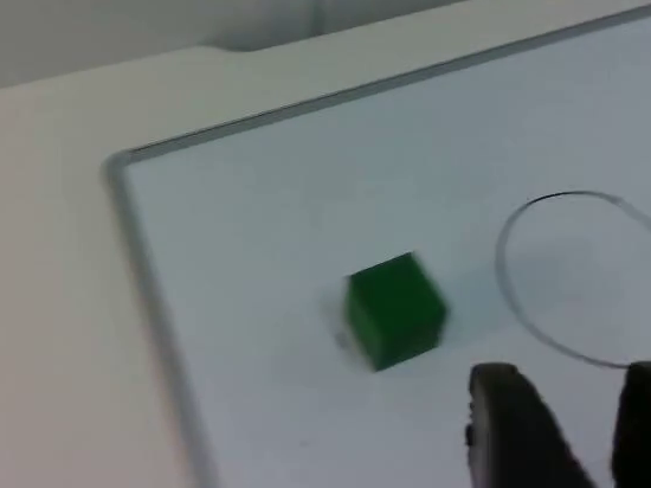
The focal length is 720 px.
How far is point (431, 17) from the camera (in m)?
0.739
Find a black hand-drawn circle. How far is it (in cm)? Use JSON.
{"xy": [577, 276], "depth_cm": 53.0}
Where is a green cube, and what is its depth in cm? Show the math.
Pixel: (395, 308)
Edges: (373, 267), (417, 355)
Size in the image = √((417 - 373)² + (355 - 267)²) = 98 px
Real size ≈ 6.6 cm
Depth = focal length × real size / size in the image = 720 × 6.6 / 98 = 48.5 cm
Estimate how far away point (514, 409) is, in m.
0.099
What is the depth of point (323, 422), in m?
0.460
